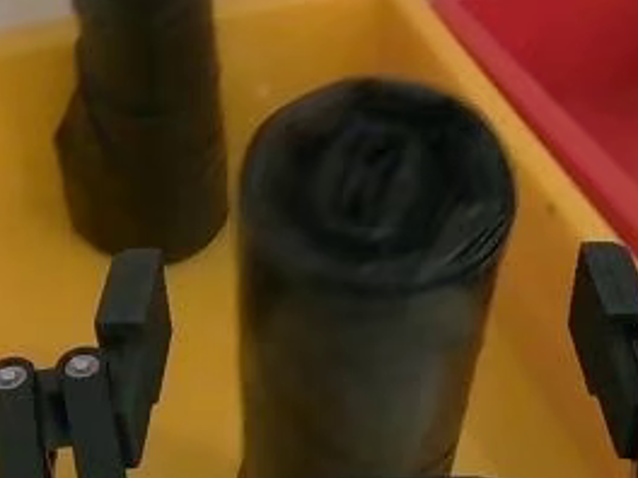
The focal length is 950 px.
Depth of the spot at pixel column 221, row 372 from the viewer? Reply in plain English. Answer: From the viewpoint of this photo, the spot at pixel column 221, row 372 is 318 millimeters away.
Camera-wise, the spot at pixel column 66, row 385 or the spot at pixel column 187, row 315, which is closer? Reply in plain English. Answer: Out of the spot at pixel column 66, row 385 and the spot at pixel column 187, row 315, closest to the camera is the spot at pixel column 66, row 385.
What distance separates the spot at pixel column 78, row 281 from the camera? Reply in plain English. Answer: The spot at pixel column 78, row 281 sits 338 millimeters from the camera.
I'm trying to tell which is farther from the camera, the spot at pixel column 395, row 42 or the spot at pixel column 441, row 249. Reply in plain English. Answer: From the camera's viewpoint, the farther of the spot at pixel column 395, row 42 and the spot at pixel column 441, row 249 is the spot at pixel column 395, row 42.
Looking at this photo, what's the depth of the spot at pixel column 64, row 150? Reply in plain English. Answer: The camera is separated from the spot at pixel column 64, row 150 by 330 millimeters.
